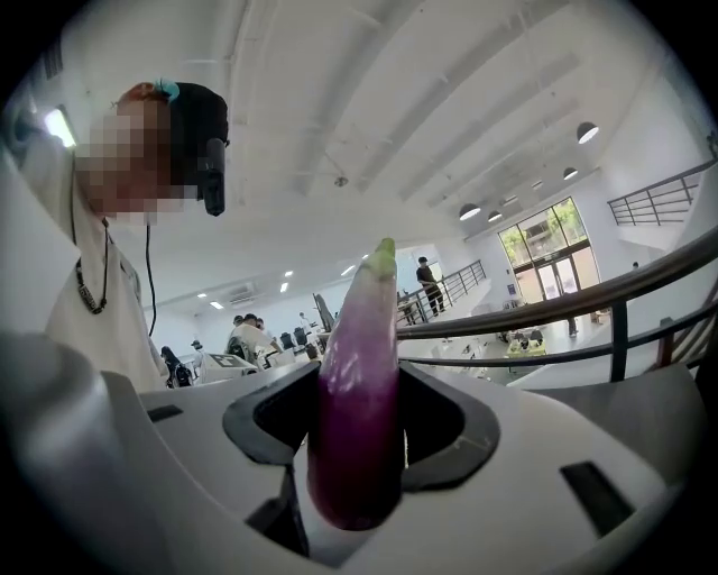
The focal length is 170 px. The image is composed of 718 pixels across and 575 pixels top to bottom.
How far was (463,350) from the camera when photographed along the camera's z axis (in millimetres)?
3976

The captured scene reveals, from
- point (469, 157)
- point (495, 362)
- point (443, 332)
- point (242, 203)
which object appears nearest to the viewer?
point (495, 362)

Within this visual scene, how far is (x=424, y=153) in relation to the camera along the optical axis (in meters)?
2.948

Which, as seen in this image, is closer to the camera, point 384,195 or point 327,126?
point 327,126

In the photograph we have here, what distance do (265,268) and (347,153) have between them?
238.4 centimetres

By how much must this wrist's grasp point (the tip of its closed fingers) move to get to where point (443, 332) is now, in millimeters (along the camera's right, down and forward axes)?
(442, 201, 702)

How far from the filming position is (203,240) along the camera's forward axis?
208.8cm

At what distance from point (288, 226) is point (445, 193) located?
429.0 cm

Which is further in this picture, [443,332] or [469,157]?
[469,157]

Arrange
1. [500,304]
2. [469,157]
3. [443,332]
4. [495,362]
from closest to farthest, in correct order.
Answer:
1. [495,362]
2. [443,332]
3. [469,157]
4. [500,304]

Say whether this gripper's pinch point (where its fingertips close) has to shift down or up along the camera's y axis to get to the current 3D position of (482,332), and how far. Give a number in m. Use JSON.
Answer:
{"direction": "down", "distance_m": 0.166}

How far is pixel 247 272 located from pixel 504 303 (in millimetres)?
7856

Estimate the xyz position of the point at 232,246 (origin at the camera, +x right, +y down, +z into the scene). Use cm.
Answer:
(-201.0, -59.2, 231.9)

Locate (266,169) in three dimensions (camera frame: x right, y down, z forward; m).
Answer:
(-1.410, -1.743, 2.117)

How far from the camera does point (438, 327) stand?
840 millimetres

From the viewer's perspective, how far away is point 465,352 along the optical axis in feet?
13.046

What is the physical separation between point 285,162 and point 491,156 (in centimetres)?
465.1

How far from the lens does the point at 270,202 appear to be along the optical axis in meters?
2.729

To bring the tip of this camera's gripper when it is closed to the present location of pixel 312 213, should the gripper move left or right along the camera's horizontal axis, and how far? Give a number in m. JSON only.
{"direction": "left", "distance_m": 0.899}

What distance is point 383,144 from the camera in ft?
8.296

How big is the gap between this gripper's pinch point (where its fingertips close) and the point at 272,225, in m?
3.178

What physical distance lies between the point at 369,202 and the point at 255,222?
255.8 cm

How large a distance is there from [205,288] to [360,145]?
3.332m

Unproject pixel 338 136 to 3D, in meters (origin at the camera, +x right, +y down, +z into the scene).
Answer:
(-0.317, -2.222, 2.094)

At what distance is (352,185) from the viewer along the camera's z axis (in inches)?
134.07

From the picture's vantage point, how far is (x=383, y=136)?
7.707ft

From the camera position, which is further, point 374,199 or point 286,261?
point 374,199
